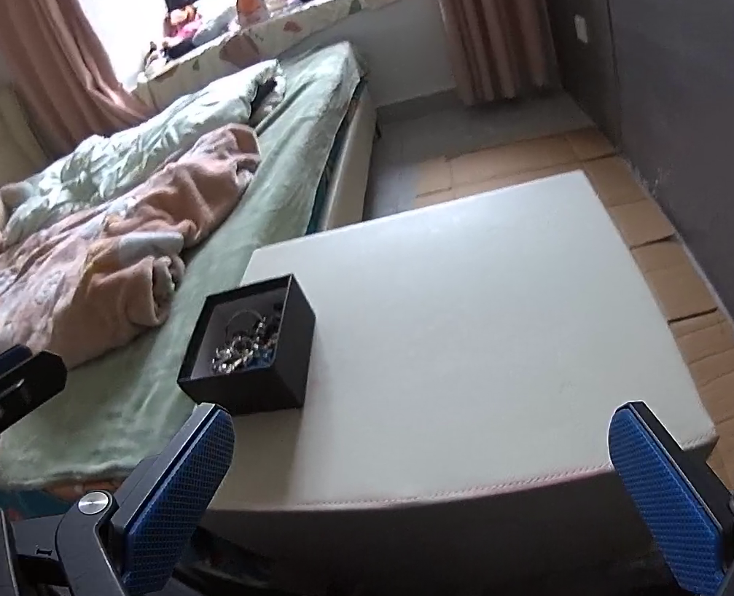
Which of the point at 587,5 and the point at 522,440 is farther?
the point at 587,5

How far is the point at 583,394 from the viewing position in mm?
289

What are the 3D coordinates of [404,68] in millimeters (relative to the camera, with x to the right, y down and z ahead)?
(144, -991, 1757)

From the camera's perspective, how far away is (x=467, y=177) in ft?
4.601

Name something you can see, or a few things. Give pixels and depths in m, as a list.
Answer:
- black box (250, 342): 0.420 m
- peach blanket (122, 259): 0.572 m
- green bed (295, 120): 0.996 m
- pale table (485, 302): 0.391 m

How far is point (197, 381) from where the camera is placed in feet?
1.200

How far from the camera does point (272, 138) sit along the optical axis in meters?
0.964

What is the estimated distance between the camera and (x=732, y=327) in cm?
67.2

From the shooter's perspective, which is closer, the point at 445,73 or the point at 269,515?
the point at 269,515

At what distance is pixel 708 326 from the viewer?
70.1cm

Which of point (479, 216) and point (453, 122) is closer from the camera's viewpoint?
point (479, 216)

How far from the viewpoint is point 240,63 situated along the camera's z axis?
1769 mm

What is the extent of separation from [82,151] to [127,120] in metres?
0.689

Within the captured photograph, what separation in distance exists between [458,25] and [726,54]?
47.15 inches

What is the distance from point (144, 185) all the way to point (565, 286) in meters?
0.741

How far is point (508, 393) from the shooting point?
1.039ft

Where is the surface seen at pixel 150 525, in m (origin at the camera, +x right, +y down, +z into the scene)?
(-0.043, 0.044, 0.072)

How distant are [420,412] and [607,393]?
14.1 cm
